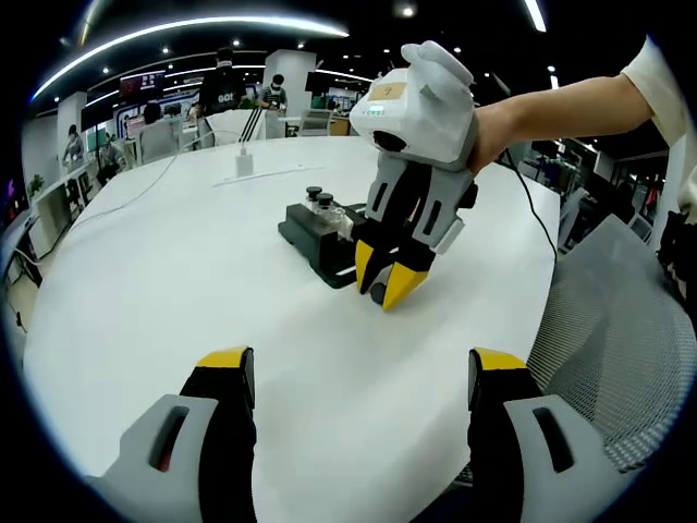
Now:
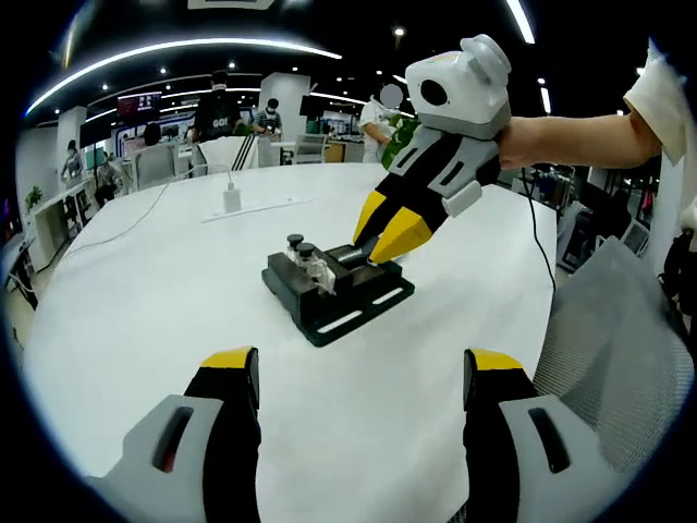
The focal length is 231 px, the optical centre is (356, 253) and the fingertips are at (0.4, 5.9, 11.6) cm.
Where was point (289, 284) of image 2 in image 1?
[308, 229]
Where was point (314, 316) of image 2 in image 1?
[331, 261]
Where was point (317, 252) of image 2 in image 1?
[334, 203]
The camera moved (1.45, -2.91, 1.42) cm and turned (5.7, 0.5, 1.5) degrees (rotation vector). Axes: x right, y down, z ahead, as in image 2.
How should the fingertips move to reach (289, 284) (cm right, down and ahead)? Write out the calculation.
Match in image 1: (308, 229)
Lens distortion: small
Corrected for the turn = (308, 229) rotated by (-5.7, -0.5, -1.5) degrees = (306, 253)
Parallax in y = 253 - 284 = -31 px
Pixels from centre = 253 - 253 = 0 px
Depth = (focal length * move down - pixels from centre * move ahead) / parallax = (231 * (-2.91) - 0 * 1.42) / (-31) = (-672.21 - 0) / (-31) = -672.21 / (-31) = 21.7 cm
Right of the camera ~ -6.6 cm
Down from the camera ~ 3.1 cm
From the fingertips = (right, down, depth) - fingertips = (-6.6, 3.1, 21.7) - (0.4, 5.9, 11.6) = (-7.0, -2.8, 10.1) cm
Between the fingers? no
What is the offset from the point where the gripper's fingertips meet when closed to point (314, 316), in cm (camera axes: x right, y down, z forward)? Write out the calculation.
Match in image 1: (331, 261)
Lens distortion: too large to triangulate
Depth ~ 21.2 cm
Right of the camera ~ -4.1 cm
Down from the camera ~ 6.0 cm
From the fingertips = (right, down, depth) - fingertips = (-4.1, 6.0, 21.2) - (0.4, 5.9, 11.6) = (-4.5, 0.1, 9.6) cm
Between the fingers? no
